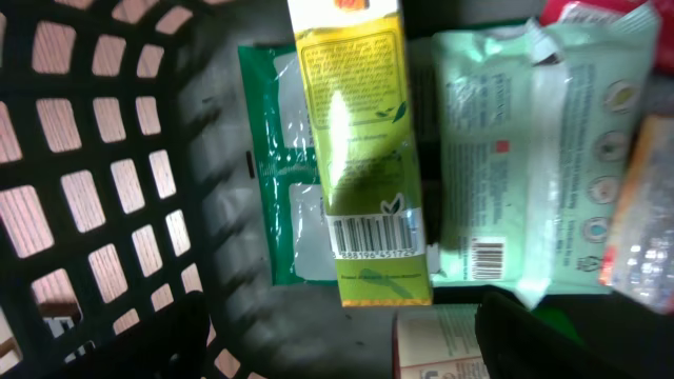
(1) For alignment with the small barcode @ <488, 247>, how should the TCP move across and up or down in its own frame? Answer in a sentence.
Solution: Shift 7.2 cm right and 2.5 cm down.
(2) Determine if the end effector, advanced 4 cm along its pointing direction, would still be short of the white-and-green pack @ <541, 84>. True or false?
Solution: True
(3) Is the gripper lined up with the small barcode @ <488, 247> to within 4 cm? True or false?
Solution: False
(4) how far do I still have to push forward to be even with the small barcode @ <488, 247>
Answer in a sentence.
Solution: The small barcode @ <488, 247> is 6.5 cm ahead.
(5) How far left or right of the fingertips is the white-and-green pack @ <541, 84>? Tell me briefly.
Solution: Estimate: 8.1 cm right.
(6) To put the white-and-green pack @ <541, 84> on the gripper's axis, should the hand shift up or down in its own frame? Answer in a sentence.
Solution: Go up.
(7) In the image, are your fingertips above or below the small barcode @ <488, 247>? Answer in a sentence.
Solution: In the image, the fingertips are below the small barcode @ <488, 247>.
